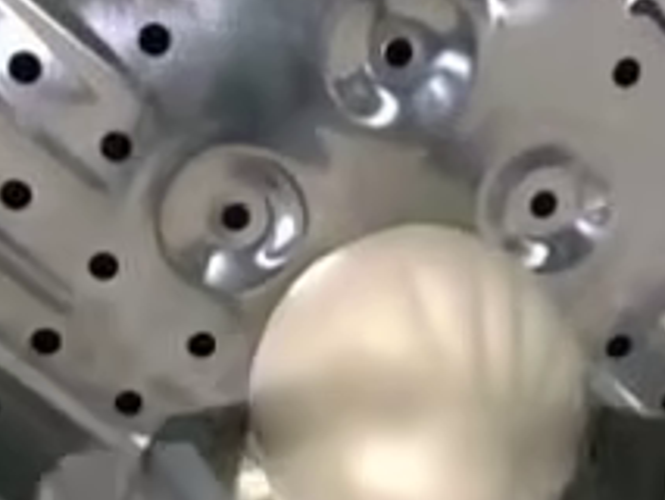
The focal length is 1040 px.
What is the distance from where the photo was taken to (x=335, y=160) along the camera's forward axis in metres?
0.230

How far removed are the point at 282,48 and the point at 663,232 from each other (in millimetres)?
101

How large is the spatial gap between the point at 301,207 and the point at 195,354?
0.044 meters

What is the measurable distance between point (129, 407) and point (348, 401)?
55 millimetres

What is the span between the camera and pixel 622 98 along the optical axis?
9.10 inches

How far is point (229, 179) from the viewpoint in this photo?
0.751ft

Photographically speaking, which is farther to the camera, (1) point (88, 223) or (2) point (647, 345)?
(2) point (647, 345)

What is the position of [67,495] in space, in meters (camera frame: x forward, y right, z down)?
(0.162, -0.040, 0.037)

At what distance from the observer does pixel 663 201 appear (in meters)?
0.242

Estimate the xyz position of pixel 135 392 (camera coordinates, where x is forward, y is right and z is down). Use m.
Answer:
(0.247, -0.046, 0.033)

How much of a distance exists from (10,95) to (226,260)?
58 mm

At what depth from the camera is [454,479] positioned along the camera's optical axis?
22.8 cm

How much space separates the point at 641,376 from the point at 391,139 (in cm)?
9.0

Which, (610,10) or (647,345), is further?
(647,345)

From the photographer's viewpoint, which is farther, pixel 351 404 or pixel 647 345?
pixel 647 345

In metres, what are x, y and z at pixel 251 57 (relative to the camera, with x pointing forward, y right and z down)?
(0.218, -0.017, -0.041)

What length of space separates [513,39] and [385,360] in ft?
0.250

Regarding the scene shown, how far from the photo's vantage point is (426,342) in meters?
0.232

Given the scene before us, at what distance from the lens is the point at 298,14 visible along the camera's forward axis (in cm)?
21.6

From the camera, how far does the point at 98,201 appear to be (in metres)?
0.227

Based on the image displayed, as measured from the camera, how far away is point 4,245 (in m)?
0.229
